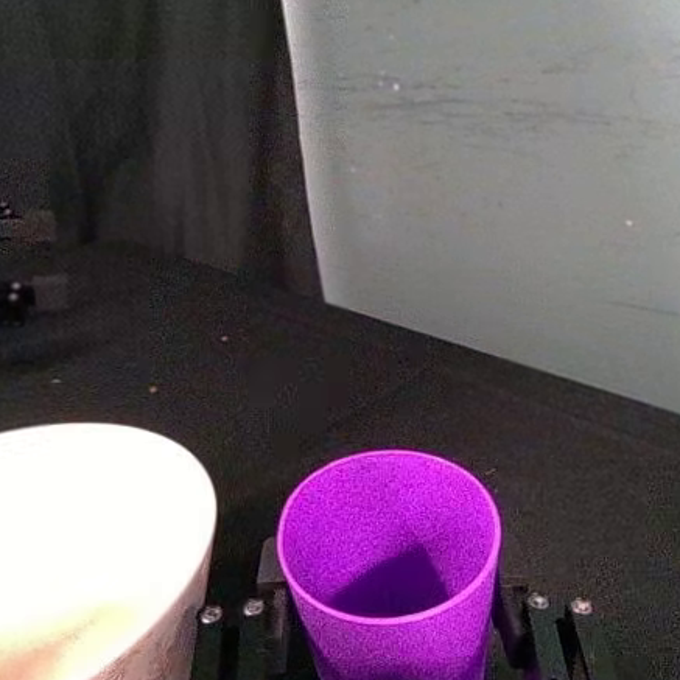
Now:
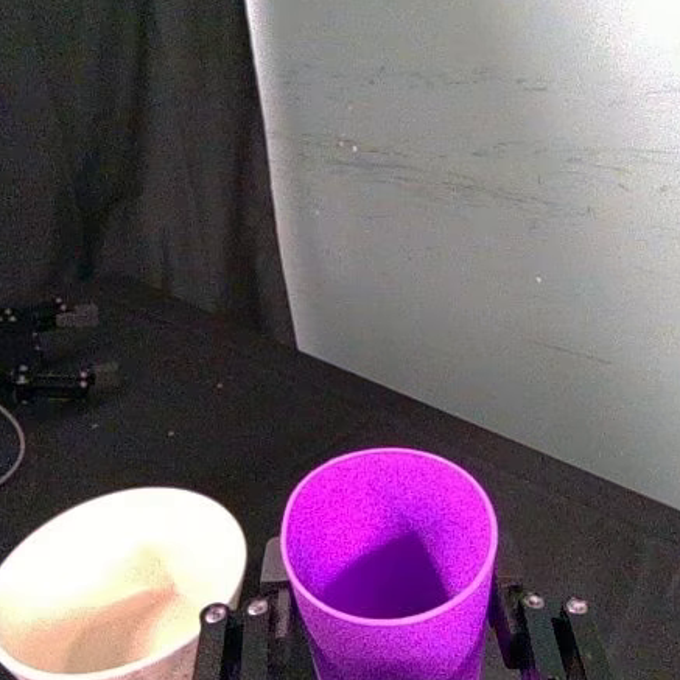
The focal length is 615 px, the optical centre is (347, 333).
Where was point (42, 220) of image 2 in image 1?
[36, 172]
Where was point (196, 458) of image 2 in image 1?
[186, 419]
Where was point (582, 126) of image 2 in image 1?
out of view
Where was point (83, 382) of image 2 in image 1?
[13, 294]
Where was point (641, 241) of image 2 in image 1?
out of view
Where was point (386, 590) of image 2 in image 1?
moved
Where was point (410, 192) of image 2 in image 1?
[463, 130]
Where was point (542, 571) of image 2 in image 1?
out of view
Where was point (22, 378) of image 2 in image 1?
out of view
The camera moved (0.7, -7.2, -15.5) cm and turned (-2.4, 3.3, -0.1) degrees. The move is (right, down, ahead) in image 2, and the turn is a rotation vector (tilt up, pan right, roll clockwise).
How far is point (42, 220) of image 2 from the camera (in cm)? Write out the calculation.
Match in image 1: (36, 172)
Lens distortion: small
With the camera's turn undone = (36, 172) rotated by (2.4, -3.3, 0.1) degrees = (-14, 138)
Disparity in y = 138 - 220 = -82 px
Pixels from centre = 138 - 333 = -195 px
Depth = (focal length * move down - pixels from centre * move ahead) / disparity = (615 * (-7.2) - (-195) * (-15.5)) / (-82) = (-4428 - 3022.5) / (-82) = -7450.5 / (-82) = 90.9 cm
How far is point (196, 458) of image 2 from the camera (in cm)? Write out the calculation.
Match in image 1: (186, 419)
Lens distortion: small
With the camera's turn undone = (186, 419) rotated by (2.4, -3.3, 0.1) degrees = (148, 394)
Disparity in y = 394 - 458 = -64 px
Pixels from centre = 394 - 333 = 61 px
Depth = (focal length * move down - pixels from centre * move ahead) / disparity = (615 * (-7.2) - 61 * (-15.5)) / (-64) = (-4428 - (-945.5)) / (-64) = -3482.5 / (-64) = 54.4 cm
